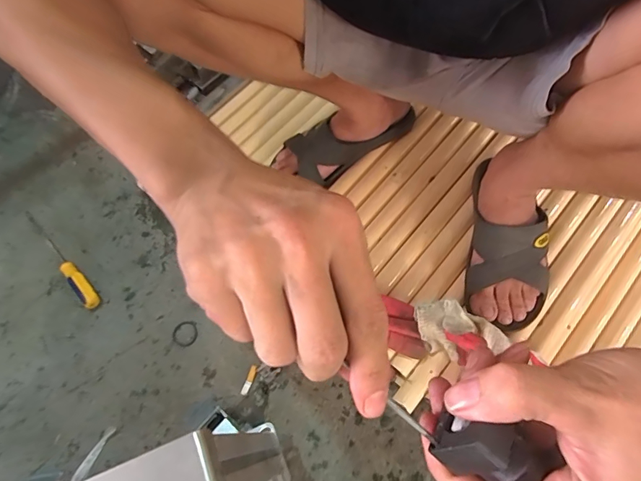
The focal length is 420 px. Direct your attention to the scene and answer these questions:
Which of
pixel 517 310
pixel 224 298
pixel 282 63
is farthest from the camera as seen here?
pixel 517 310

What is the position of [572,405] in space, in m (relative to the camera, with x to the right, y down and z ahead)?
(0.102, 0.067, 0.168)

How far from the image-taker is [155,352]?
0.59 m

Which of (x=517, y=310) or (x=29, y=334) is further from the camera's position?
(x=29, y=334)

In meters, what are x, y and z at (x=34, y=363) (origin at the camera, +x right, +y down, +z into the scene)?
(-0.404, 0.174, 0.588)

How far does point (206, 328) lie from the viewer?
59.5 centimetres

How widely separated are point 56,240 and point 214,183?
1.940 ft

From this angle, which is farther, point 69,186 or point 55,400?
point 69,186

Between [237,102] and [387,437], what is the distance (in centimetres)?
57.9

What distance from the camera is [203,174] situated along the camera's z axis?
20.6 centimetres

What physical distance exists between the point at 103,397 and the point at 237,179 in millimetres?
503

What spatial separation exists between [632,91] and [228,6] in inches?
11.03

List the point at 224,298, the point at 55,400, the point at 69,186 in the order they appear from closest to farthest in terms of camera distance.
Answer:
the point at 224,298
the point at 55,400
the point at 69,186

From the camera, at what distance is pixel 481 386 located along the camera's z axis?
17.8 centimetres

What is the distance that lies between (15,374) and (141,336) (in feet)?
0.59

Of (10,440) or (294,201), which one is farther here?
(10,440)

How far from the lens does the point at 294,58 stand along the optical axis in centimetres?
39.0

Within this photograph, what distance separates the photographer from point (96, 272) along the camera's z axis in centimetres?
63.7

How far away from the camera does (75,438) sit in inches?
21.48

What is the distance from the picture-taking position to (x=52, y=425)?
55.3 centimetres

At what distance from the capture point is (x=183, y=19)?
1.062 ft

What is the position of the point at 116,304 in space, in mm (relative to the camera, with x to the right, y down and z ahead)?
(-302, 94, 616)

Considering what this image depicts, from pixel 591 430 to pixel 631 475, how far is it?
19mm
